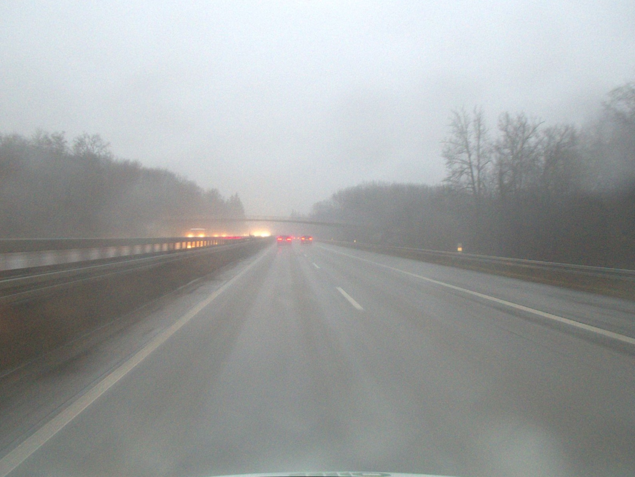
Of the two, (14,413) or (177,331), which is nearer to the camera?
(14,413)

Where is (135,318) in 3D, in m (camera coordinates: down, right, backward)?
(1.36, -3.25, -11.40)

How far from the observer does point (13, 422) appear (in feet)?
16.6

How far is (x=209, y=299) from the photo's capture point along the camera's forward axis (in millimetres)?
15093

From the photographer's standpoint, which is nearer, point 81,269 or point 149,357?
point 149,357

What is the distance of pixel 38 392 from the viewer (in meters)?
6.03

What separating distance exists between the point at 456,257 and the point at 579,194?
15730 mm

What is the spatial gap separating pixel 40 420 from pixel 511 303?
1233cm

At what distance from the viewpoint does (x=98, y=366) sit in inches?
291

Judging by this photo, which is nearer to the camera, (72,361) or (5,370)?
(5,370)

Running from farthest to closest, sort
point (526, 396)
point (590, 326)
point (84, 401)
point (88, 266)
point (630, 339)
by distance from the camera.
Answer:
point (88, 266) > point (590, 326) > point (630, 339) > point (526, 396) > point (84, 401)

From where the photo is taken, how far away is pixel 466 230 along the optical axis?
36969 mm

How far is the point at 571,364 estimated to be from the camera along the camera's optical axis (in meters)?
8.10

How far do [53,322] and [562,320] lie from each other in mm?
9419

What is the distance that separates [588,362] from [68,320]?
6671 millimetres

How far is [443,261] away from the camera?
37.3 m

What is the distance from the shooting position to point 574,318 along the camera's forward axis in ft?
41.5

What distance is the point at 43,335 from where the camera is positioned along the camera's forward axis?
771 centimetres

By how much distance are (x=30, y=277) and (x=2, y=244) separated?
1.70 m

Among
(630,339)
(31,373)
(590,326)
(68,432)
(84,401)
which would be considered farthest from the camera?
(590,326)

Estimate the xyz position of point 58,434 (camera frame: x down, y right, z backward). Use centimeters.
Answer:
(145, -201, -495)

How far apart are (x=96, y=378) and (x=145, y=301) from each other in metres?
6.11

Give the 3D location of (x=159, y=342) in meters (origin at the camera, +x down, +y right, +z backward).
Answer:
(1.40, -2.24, -9.04)
